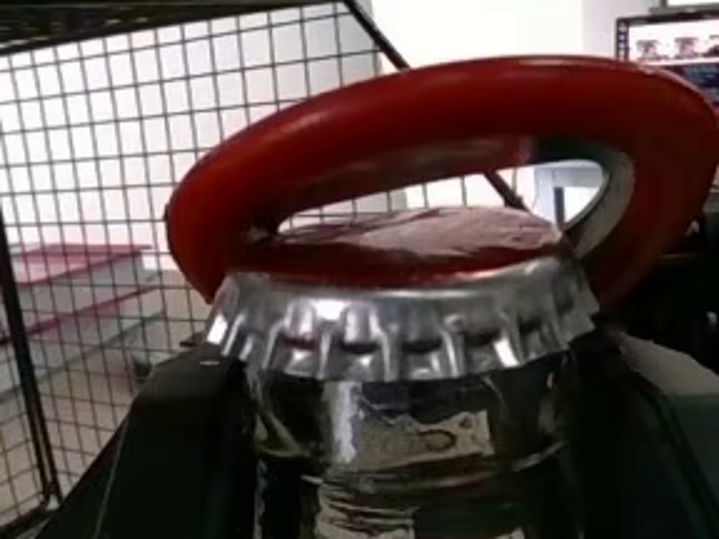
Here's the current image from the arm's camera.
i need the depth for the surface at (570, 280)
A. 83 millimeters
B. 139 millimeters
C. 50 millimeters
A

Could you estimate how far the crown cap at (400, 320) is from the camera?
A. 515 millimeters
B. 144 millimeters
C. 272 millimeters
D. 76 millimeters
D

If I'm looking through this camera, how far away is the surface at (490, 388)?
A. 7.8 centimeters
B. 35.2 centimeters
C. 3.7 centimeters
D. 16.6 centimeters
A

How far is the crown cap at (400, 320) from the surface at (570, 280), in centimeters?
1.6 centimeters

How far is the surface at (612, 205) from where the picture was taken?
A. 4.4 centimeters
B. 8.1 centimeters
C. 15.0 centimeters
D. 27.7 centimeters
B

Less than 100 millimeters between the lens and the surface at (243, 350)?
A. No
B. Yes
B

